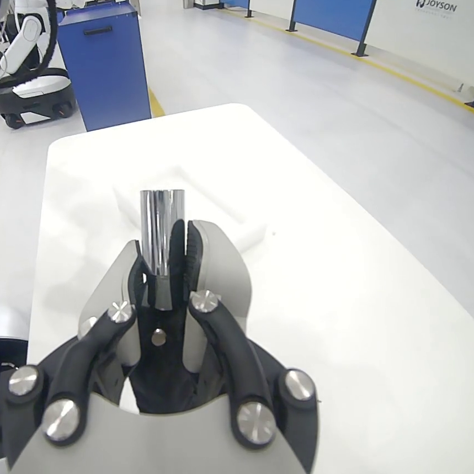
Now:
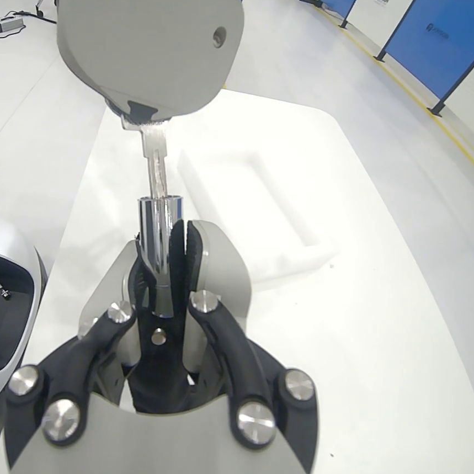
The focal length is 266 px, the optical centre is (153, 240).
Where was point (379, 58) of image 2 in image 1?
[291, 29]
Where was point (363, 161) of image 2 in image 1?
[311, 124]
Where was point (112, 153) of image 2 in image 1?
[59, 214]
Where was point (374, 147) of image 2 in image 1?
[316, 107]
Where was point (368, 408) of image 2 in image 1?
[342, 352]
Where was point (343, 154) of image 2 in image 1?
[261, 135]
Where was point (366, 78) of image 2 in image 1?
[286, 51]
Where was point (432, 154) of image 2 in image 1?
[373, 91]
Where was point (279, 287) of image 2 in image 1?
hidden
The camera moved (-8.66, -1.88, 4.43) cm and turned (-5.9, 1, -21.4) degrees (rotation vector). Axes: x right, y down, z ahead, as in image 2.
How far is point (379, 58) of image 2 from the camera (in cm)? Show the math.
Match in image 1: (291, 29)
Lens distortion: too large to triangulate
Depth by eye: about 345.5 cm
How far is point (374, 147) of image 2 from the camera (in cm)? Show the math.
Match in image 1: (316, 107)
Lens distortion: too large to triangulate
Depth by eye: about 205.9 cm
